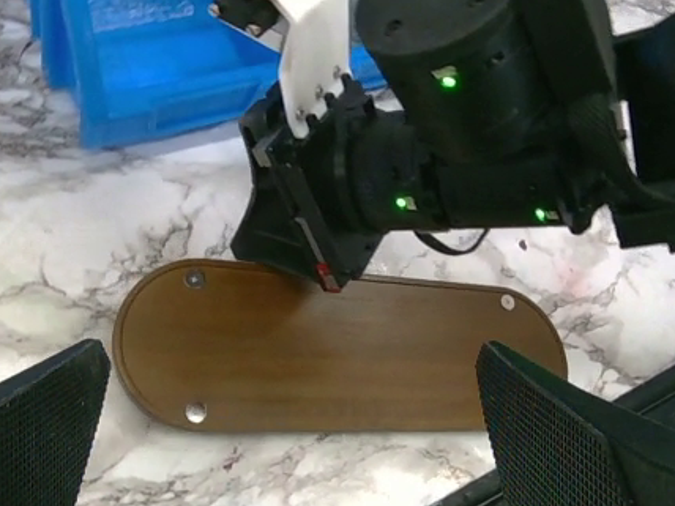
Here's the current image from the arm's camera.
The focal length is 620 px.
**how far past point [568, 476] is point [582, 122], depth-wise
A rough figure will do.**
~5 inches

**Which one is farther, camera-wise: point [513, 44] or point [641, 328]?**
point [641, 328]

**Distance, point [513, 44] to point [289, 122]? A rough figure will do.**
~4 inches

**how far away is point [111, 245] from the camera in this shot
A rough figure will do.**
~15 inches

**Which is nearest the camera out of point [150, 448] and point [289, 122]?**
point [289, 122]

